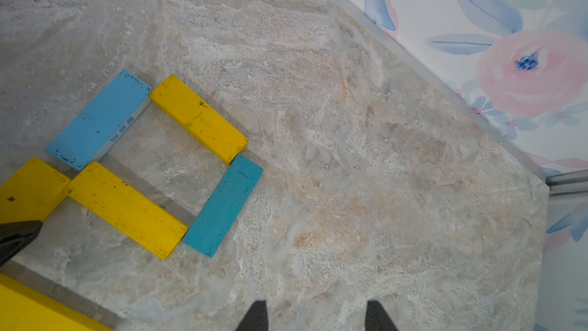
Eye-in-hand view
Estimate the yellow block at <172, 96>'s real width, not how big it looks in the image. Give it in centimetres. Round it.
3 cm
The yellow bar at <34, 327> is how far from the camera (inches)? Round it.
7 in
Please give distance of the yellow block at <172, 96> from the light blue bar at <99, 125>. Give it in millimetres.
61 mm
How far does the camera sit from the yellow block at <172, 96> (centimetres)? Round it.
23 cm
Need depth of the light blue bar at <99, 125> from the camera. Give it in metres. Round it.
0.21 m
